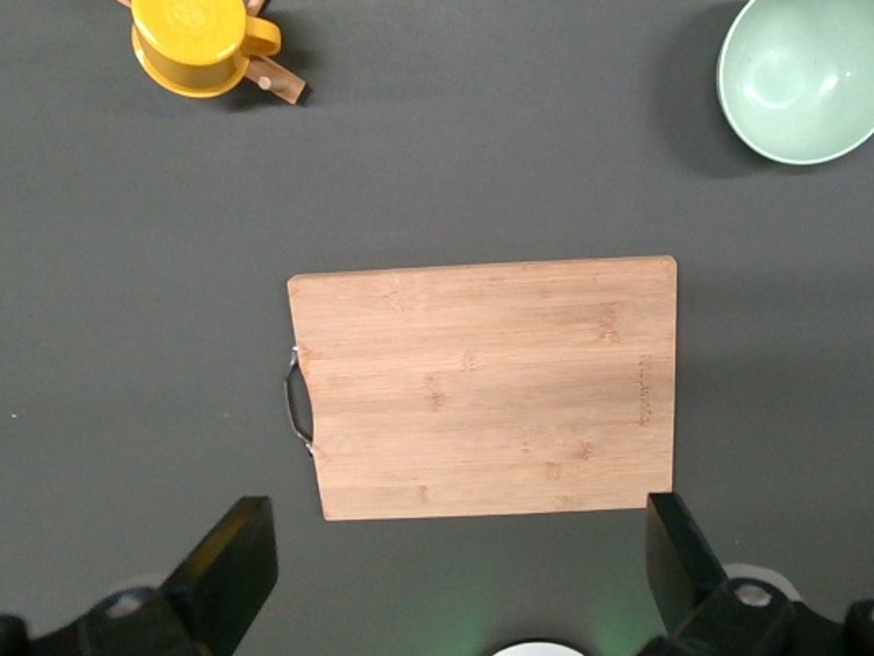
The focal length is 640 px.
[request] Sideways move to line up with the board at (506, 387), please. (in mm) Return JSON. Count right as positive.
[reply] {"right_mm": 13}
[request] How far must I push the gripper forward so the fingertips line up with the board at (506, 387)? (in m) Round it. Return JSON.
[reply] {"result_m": 0.39}
